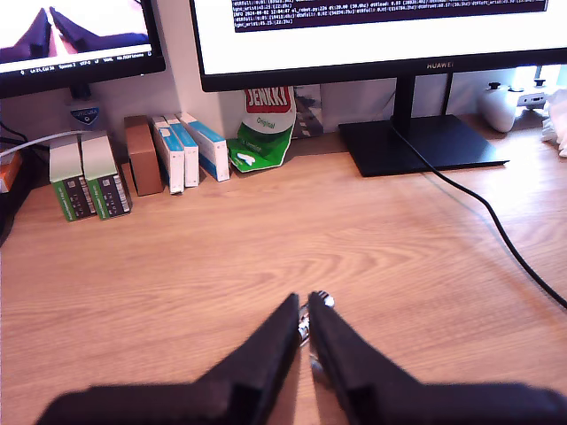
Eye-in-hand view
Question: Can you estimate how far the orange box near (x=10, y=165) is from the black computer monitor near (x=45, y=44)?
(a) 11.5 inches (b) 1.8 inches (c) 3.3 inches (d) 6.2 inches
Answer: (d) 6.2 inches

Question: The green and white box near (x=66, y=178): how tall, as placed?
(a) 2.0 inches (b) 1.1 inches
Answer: (a) 2.0 inches

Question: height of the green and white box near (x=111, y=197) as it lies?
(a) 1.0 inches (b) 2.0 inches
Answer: (b) 2.0 inches

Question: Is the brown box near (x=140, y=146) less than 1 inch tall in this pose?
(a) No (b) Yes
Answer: (a) No

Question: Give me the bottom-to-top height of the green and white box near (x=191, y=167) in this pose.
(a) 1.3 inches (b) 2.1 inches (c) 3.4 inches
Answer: (b) 2.1 inches

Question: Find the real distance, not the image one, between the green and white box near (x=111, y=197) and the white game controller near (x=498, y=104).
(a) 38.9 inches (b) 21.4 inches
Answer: (b) 21.4 inches

